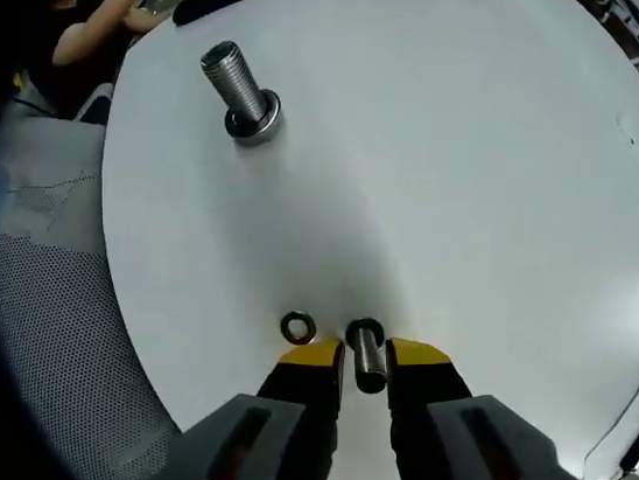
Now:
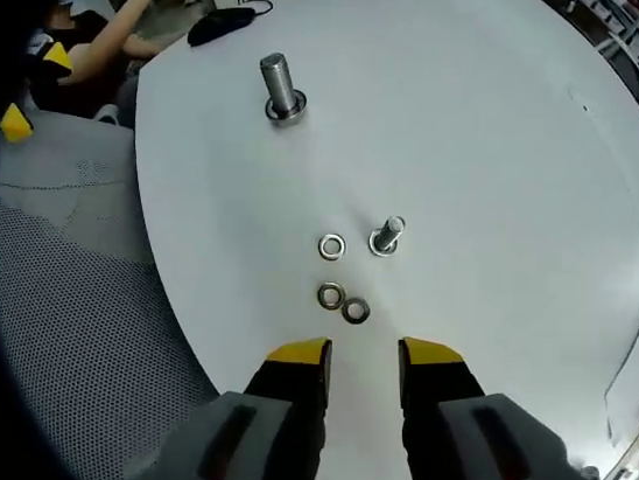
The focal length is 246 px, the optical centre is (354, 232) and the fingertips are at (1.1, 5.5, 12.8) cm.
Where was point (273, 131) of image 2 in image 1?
[237, 150]
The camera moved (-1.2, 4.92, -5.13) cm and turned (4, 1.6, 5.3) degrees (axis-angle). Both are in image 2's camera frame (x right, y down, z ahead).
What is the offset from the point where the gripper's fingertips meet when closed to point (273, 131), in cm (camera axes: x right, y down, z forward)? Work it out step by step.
In image 1: (237, 150)
Lens distortion: significant, but it mostly cancels in the depth
Corrected for the turn = (237, 150) rotated by (-4, -1.6, -5.3) degrees = (225, 179)
Disparity in x = 225 - 273 = -48 px
Pixels from centre = 225 - 354 = -129 px
Depth = (focal length * move right - pixels from centre * move ahead) / disparity = (246 * (-1.2) - (-129) * (-5.13)) / (-48) = (-295.2 - 661.77) / (-48) = -956.97 / (-48) = 19.9 cm
Right of the camera ≈ -7.2 cm
Down from the camera ≈ -9.1 cm
Offset = (right, down, depth) - fingertips = (-7.2, -9.1, 19.9) - (1.1, 5.5, 12.8) = (-8.3, -14.6, 7.1) cm
If I closed now, would that point be between the fingertips? no
